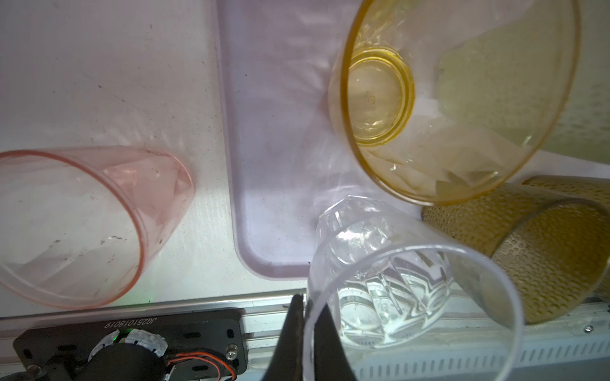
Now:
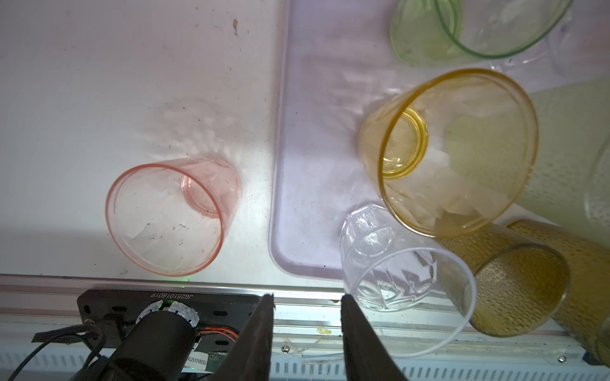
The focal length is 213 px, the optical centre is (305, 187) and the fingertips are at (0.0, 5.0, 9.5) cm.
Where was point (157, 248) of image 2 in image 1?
[70, 271]
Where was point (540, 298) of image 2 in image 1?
[575, 268]
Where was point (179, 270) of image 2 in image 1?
[98, 298]
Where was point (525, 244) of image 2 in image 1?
[556, 201]
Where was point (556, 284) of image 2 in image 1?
[597, 247]
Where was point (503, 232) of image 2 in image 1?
[523, 190]
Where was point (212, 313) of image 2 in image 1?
[182, 336]
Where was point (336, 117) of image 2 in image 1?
[298, 75]
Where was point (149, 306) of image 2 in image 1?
[102, 339]
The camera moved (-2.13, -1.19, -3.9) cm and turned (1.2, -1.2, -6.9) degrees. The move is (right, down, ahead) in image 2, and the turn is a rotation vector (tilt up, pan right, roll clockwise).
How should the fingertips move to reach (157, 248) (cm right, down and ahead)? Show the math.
Match in image 1: (70, 271)
Lens distortion: small
With the camera's turn undone = (70, 271) rotated by (-1.2, 1.2, 6.9) degrees = (70, 246)
Parallax in x = 70 - 157 = -87 px
Pixels from centre = 70 - 305 = -235 px
Depth = (focal length * move right - pixels from centre * move ahead) / parallax = (213 * (-2.13) - (-235) * (-3.9)) / (-87) = (-453.69 - 916.5) / (-87) = -1370.19 / (-87) = 15.7 cm
Right of the camera: about -10.9 cm
Down from the camera: about 4.2 cm
From the fingertips = (right, down, depth) - fingertips = (-10.9, 4.2, 15.7) - (0.0, 5.0, 9.5) = (-10.9, -0.8, 6.2) cm
Would closing now pinch that exact spot? no
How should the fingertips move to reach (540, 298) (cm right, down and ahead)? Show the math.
Match in image 1: (575, 268)
Lens distortion: small
With the camera's turn undone = (575, 268) rotated by (-1.2, 1.2, 6.9) degrees = (577, 309)
Parallax in x = 577 - 540 = 37 px
Pixels from centre = 577 - 305 = 272 px
Depth = (focal length * move right - pixels from centre * move ahead) / parallax = (213 * (-2.13) - 272 * (-3.9)) / 37 = (-453.69 - (-1060.8)) / 37 = 607.11 / 37 = 16.4 cm
Right of the camera: about 18.1 cm
Down from the camera: about 8.0 cm
From the fingertips = (right, down, depth) - fingertips = (18.1, 8.0, 16.4) - (0.0, 5.0, 9.5) = (18.1, 3.0, 6.9) cm
Would closing now pinch that exact spot? no
